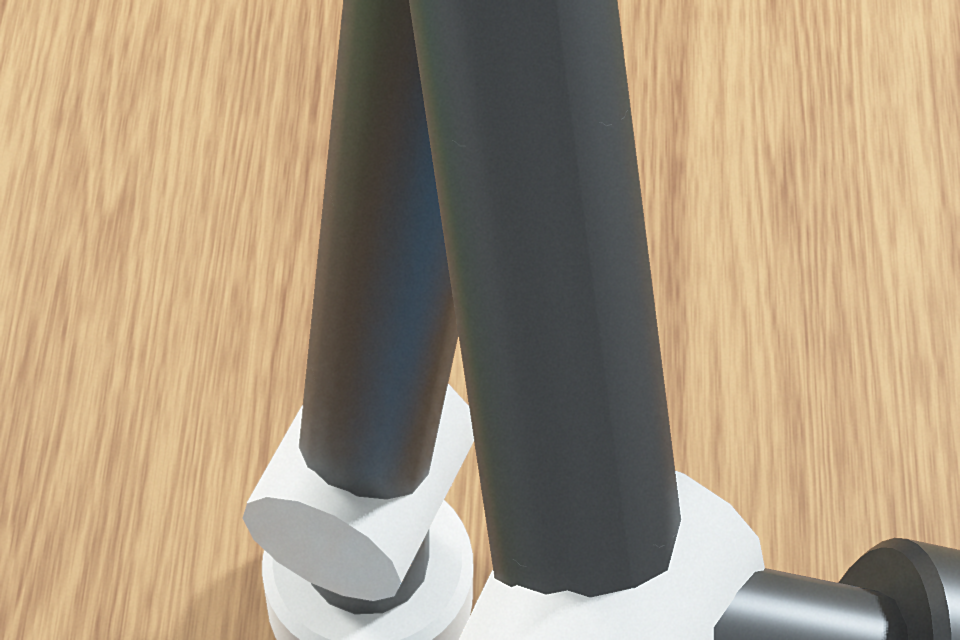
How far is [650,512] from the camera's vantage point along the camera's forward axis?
1.656 ft

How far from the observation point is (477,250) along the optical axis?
1.603ft

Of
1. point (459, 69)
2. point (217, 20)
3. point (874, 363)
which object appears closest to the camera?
point (459, 69)

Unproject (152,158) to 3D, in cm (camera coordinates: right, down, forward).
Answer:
(-14.2, -7.0, 97.2)

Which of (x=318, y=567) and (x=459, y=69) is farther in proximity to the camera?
(x=318, y=567)

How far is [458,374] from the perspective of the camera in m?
0.914

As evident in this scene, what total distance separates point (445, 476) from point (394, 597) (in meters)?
0.067

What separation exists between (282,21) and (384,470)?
351 mm

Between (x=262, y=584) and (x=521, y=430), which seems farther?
(x=262, y=584)

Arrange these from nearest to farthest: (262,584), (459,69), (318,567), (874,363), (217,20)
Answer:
(459,69), (318,567), (262,584), (874,363), (217,20)

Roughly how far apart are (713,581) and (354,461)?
0.223 meters

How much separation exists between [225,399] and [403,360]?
258 millimetres

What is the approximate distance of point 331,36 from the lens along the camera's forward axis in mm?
1012

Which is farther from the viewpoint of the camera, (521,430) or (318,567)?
(318,567)

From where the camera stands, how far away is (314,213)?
3.141 ft

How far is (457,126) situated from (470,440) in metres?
0.309

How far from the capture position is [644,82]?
0.999 m

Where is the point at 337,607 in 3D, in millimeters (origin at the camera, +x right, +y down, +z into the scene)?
(-52, 105, 817)

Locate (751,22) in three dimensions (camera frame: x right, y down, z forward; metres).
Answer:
(0.124, -0.135, 1.019)

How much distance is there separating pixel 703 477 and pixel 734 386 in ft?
0.148

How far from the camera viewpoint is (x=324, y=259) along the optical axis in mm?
641

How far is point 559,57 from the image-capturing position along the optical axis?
1.550ft

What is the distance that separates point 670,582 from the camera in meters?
0.510
